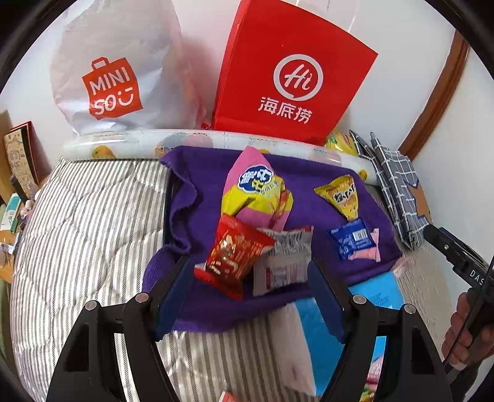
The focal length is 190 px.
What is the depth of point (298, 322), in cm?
12.5
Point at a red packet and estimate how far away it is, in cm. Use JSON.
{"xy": [235, 257], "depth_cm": 16.5}
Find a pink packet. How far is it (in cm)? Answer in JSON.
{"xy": [369, 252], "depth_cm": 23.8}
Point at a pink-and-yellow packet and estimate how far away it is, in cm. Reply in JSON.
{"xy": [256, 189], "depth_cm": 18.2}
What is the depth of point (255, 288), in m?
0.18
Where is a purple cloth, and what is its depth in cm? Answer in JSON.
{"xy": [309, 182], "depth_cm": 31.6}
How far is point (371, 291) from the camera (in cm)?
15.2
